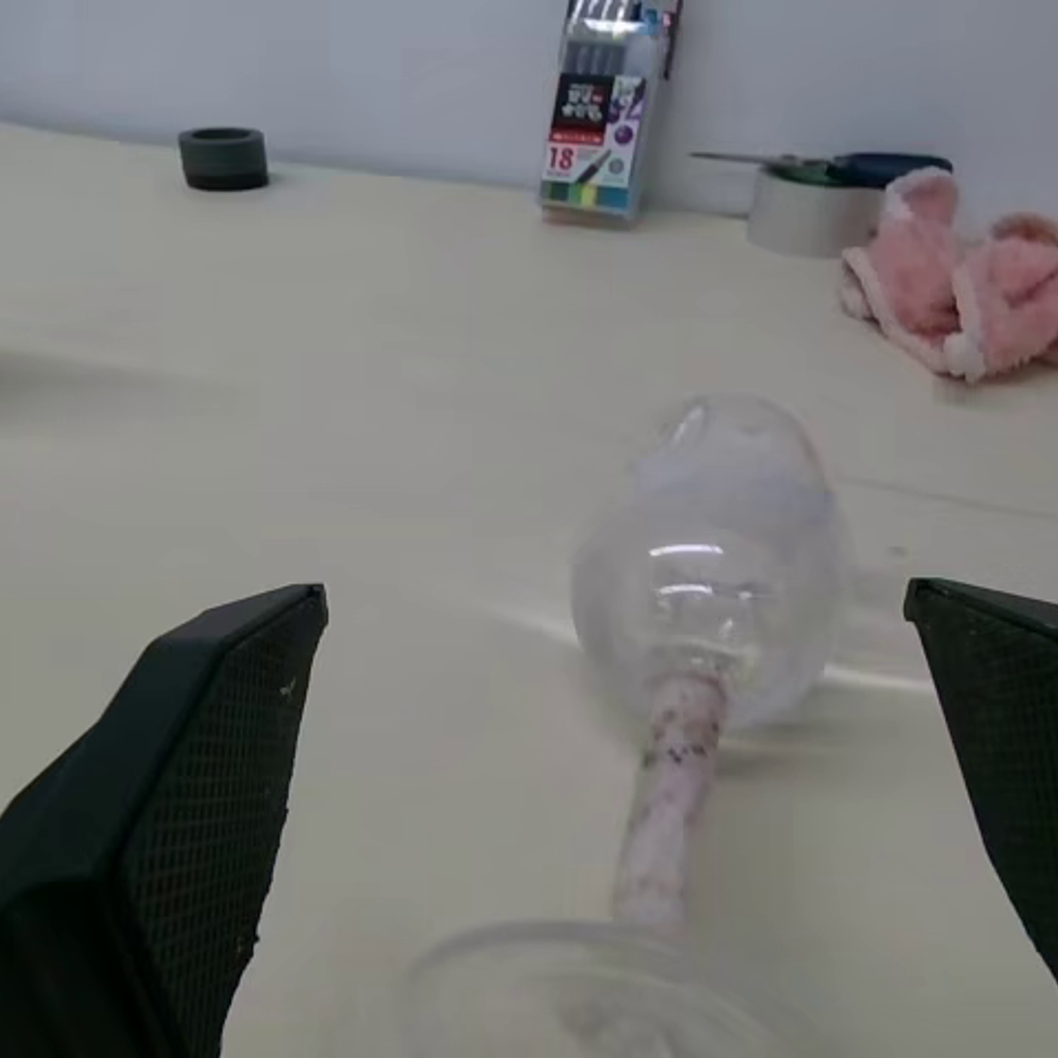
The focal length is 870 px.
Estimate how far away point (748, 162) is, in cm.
69.1
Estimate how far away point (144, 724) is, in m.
0.066
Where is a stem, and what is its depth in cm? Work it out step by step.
Location: (691, 706)
Endpoints: (645, 924), (696, 678)
Size in pixels = √((696 − 645)² + (924 − 678)²) = 251 px
Physical size ≈ 5.5 cm
Distance from the camera = focal length × physical size ÷ size in pixels = 870 × 5.5 ÷ 251 = 19.1 cm
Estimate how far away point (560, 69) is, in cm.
64.9
